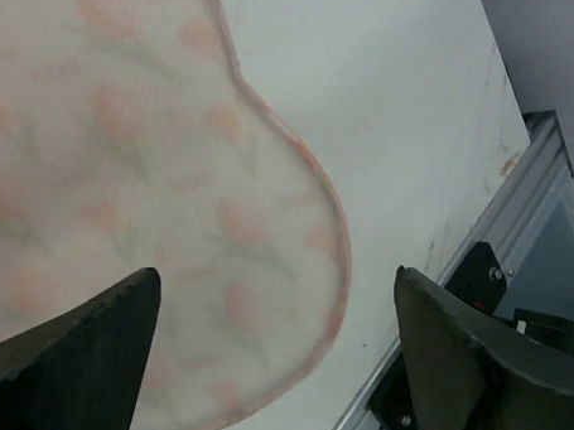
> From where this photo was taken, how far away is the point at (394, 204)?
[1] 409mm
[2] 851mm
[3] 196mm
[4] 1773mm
1
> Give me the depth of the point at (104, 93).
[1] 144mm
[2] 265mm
2
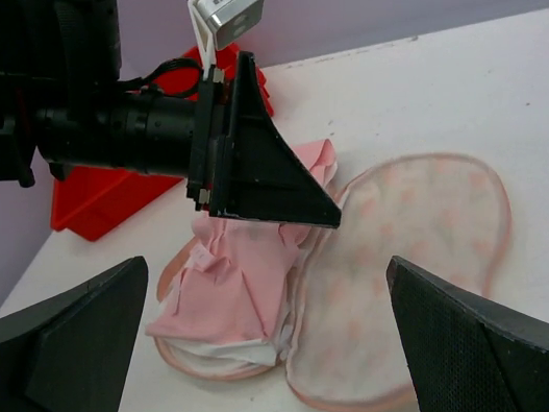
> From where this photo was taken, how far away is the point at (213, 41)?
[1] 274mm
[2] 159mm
1
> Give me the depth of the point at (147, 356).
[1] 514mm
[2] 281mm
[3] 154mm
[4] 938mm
1
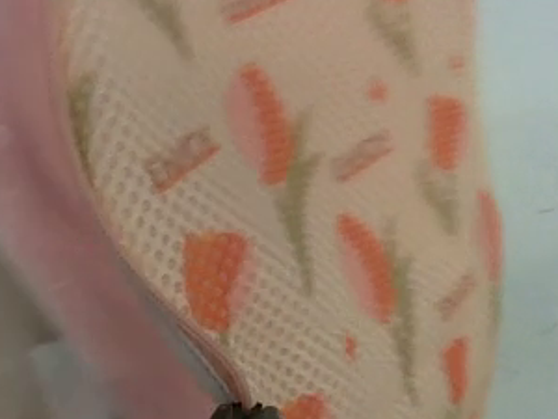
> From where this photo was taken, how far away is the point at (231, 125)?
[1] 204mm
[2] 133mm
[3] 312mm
1
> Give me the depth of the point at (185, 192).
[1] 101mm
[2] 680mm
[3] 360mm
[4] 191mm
4
